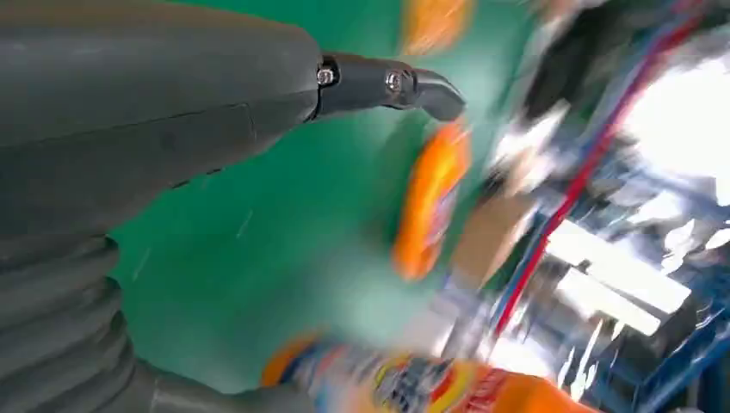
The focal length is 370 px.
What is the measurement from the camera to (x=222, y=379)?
1.548 ft

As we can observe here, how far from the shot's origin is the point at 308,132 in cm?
37.7

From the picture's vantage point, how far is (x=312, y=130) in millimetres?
378
